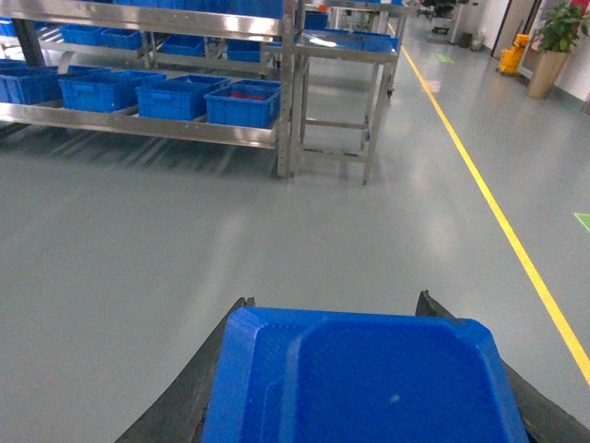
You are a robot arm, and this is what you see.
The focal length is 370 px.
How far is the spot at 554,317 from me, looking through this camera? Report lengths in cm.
Around 155.1 centimetres
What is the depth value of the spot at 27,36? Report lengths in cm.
Around 256.4 centimetres
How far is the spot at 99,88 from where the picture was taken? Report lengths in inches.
Around 82.3 inches
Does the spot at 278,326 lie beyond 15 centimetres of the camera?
No
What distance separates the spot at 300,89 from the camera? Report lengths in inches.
Around 81.9 inches
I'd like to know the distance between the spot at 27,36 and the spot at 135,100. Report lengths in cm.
Around 98.4 centimetres
